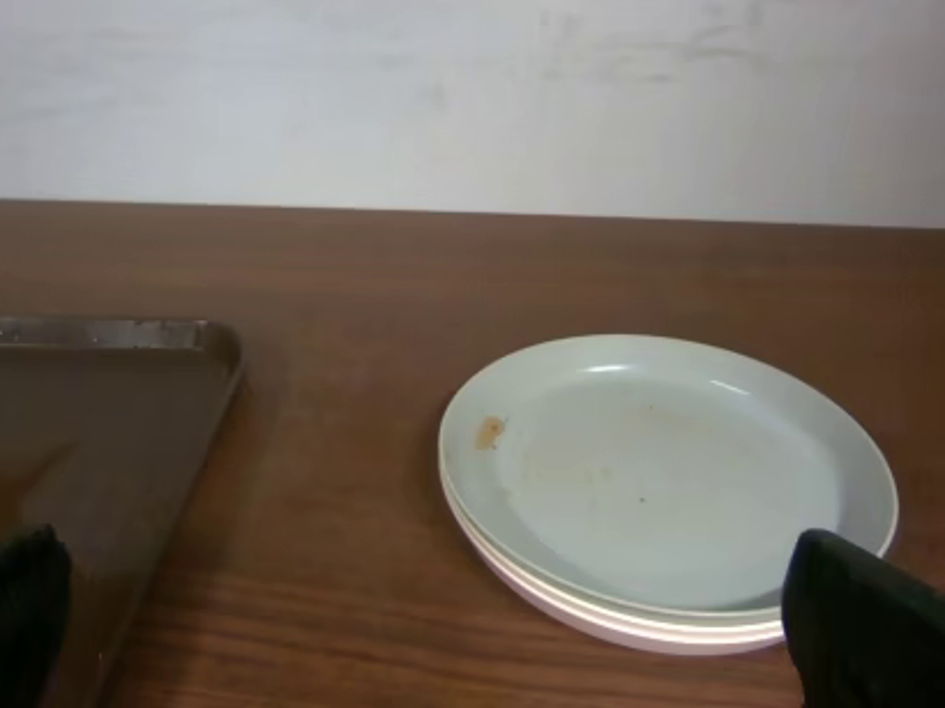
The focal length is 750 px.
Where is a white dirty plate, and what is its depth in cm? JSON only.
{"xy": [646, 457], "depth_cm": 35.3}
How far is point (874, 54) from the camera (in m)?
0.531
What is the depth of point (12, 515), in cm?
33.6
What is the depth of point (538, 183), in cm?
61.3
